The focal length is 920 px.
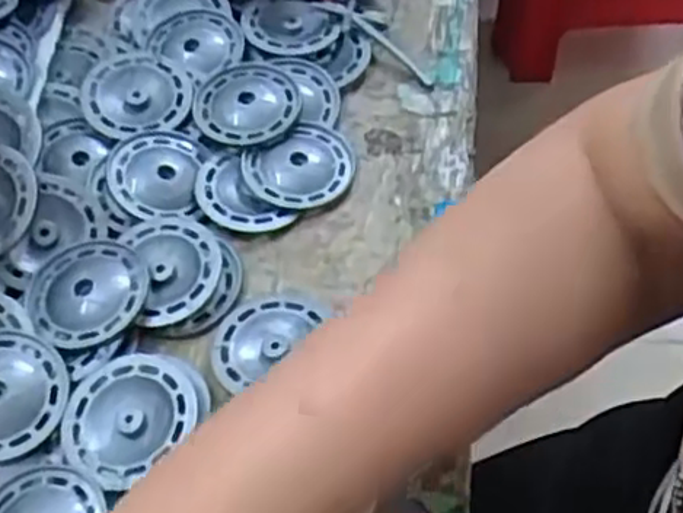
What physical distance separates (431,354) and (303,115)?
0.739ft

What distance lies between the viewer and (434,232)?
314 mm

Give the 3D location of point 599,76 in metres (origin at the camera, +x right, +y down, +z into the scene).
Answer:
(0.399, -0.279, 1.414)

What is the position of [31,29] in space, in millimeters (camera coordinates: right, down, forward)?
(-174, -127, 525)

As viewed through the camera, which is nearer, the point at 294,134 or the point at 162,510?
the point at 162,510

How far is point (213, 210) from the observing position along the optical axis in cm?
46.3

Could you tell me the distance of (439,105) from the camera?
50.3 cm

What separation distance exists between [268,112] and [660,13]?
3.383ft

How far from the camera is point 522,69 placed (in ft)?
4.51

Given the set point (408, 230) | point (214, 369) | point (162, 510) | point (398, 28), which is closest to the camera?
point (162, 510)

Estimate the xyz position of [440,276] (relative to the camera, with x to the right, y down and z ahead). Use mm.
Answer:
(33, 7, 306)

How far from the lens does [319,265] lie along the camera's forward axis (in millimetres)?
447

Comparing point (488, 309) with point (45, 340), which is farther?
point (45, 340)

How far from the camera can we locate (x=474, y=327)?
1.017 feet

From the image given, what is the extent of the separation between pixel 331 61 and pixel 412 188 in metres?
0.10

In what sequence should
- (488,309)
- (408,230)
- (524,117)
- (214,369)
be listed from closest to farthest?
1. (488,309)
2. (214,369)
3. (408,230)
4. (524,117)

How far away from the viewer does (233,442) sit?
278 mm

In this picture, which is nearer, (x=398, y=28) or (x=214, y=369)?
(x=214, y=369)

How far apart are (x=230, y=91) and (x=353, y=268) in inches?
5.06

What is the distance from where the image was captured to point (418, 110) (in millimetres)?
501

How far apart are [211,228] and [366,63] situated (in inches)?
5.40

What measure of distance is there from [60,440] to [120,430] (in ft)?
0.08

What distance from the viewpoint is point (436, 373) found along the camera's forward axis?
0.30 m
